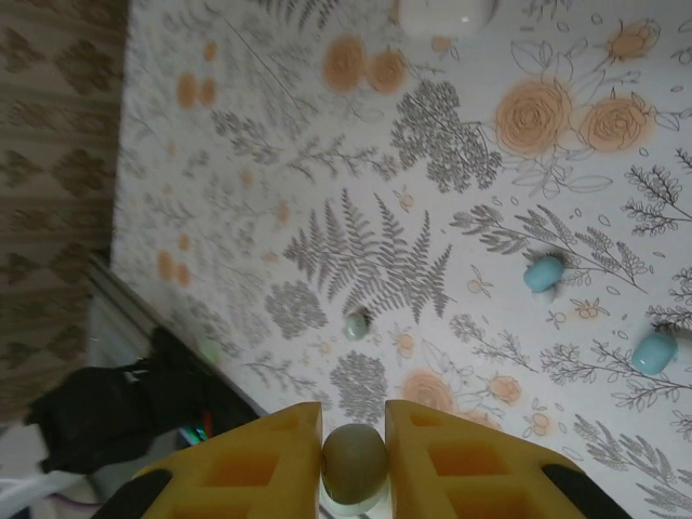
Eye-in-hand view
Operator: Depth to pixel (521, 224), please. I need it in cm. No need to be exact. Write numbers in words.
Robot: Twenty-four centimetres
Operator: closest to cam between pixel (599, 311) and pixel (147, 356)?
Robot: Pixel (599, 311)
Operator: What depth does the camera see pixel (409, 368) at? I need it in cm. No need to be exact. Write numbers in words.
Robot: Thirty centimetres
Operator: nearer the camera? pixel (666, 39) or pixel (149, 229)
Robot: Pixel (666, 39)
